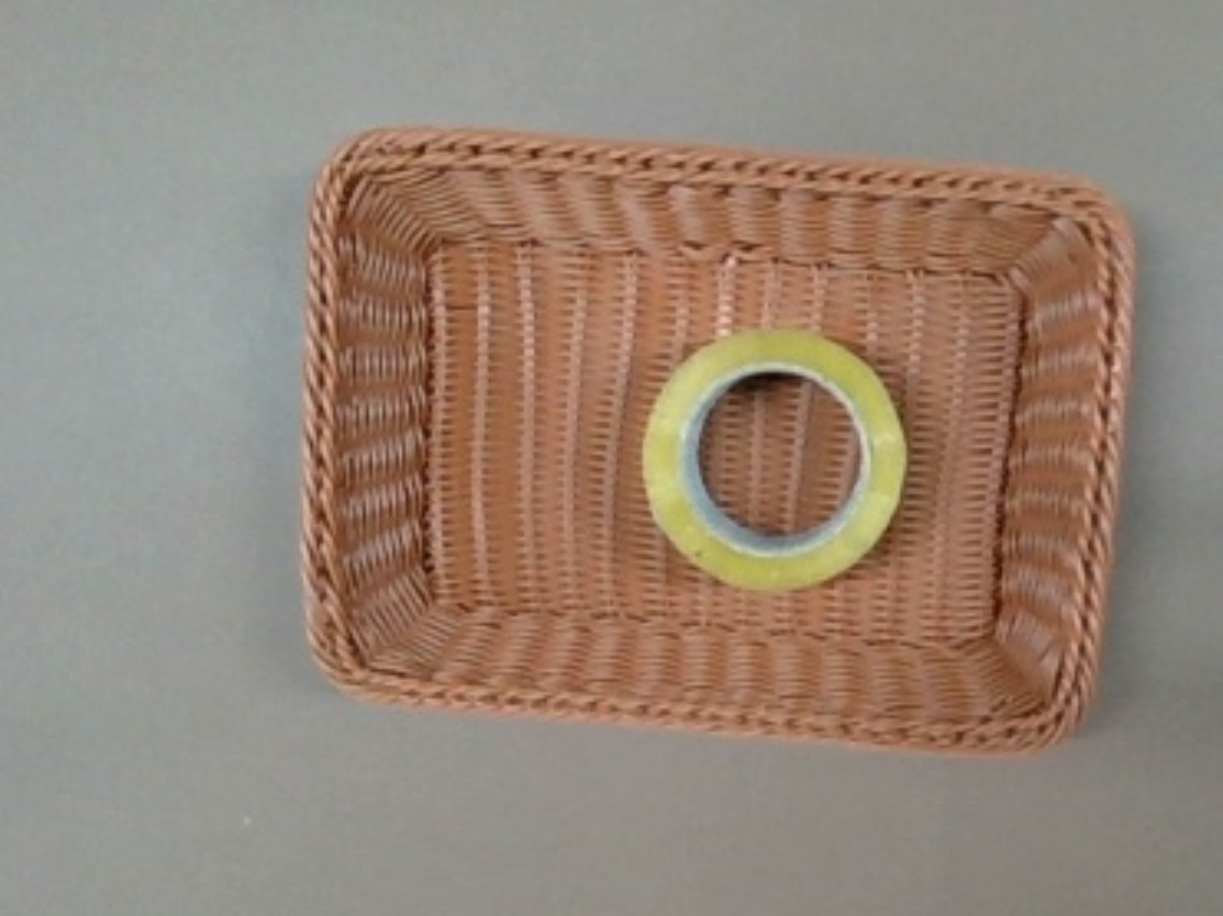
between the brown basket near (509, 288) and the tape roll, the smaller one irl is the tape roll.
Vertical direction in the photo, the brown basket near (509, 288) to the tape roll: down.
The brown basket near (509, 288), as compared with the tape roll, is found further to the left in the image.
